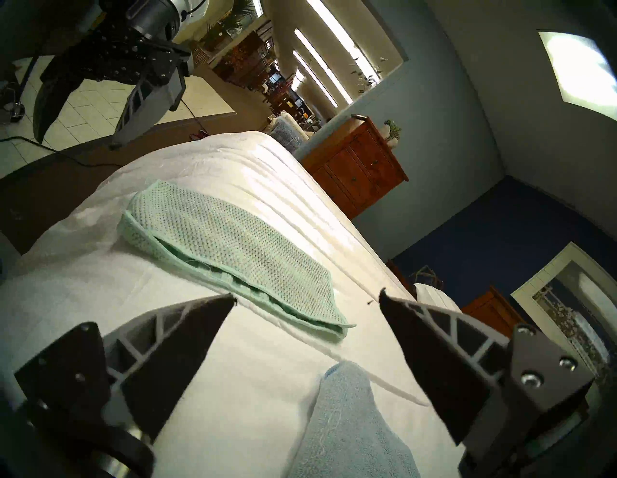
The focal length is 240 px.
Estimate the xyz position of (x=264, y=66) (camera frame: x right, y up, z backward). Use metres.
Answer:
(-0.927, 3.744, -4.891)

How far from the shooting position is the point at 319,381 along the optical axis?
199 millimetres

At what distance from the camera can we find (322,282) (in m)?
0.344

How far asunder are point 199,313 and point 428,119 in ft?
8.699

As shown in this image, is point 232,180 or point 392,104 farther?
point 392,104

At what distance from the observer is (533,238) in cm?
184.4

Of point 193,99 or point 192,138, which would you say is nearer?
point 192,138

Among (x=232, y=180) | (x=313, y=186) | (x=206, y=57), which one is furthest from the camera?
(x=206, y=57)

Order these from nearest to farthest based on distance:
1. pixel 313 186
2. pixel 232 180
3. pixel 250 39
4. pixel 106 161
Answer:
pixel 232 180 < pixel 313 186 < pixel 106 161 < pixel 250 39

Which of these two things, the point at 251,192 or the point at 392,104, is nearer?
the point at 251,192

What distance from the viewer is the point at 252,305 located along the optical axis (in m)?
0.199

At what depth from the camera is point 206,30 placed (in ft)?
11.378

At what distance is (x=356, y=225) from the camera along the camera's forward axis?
2.612m

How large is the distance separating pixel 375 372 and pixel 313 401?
156 mm

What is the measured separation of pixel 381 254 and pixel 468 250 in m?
0.961

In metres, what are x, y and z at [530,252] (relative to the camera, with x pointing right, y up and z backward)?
(2.033, -0.173, -1.785)

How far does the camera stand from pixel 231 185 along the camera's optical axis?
1.207 ft

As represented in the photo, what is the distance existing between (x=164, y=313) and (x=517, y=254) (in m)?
2.696

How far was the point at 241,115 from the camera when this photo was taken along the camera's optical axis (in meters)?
4.512

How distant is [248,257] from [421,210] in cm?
278.3

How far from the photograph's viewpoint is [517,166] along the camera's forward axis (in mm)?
2248

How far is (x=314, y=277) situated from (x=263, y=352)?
0.169m

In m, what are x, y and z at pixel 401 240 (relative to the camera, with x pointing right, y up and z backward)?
(1.183, -0.086, -2.819)
